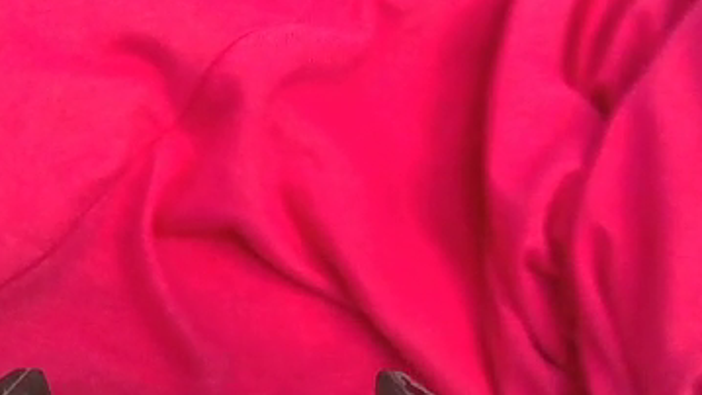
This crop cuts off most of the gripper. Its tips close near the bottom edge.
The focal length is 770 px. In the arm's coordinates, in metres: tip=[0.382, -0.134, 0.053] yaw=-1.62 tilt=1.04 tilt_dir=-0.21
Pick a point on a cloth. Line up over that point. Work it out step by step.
Cloth: pixel (245, 126)
Going straight down, the gripper lands at: (178, 391)
Error right in the image ~ 0.012 m
Error up in the image ~ 0.062 m
Image right, in the arm's axes = (cos(yaw), sin(yaw)) = (cos(-1.62), sin(-1.62)) = (-0.049, -0.999)
Image up, in the arm's axes = (-sin(yaw), cos(yaw)) = (0.999, -0.049)
Move = error right * image right + error up * image up = 0.012 * (-0.049, -0.999) + 0.062 * (0.999, -0.049) = (0.061, -0.015) m
Goal = tip + move = (0.382, -0.134) + (0.061, -0.015) = (0.443, -0.149) m
Length of the move = sqrt(0.061**2 + (-0.015)**2) = 0.063 m
Lined up before the move (within 0.02 m)? 0.063 >= 0.02, so no
